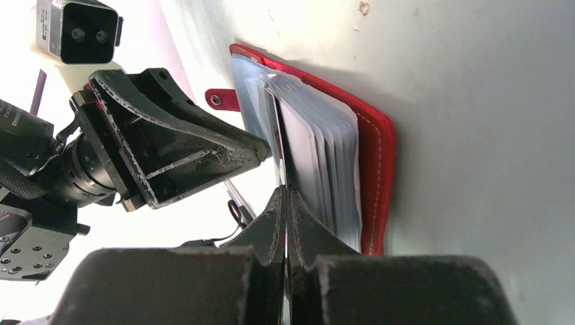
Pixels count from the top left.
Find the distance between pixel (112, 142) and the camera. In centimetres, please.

20.6 cm or so.

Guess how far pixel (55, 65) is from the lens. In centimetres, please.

20.0 cm or so.

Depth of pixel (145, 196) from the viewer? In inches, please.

8.1 in or so.

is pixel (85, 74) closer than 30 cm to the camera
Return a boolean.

true

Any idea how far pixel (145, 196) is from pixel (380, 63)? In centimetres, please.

They're about 18.4 cm apart.

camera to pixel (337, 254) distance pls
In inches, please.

Its depth is about 2.9 in.

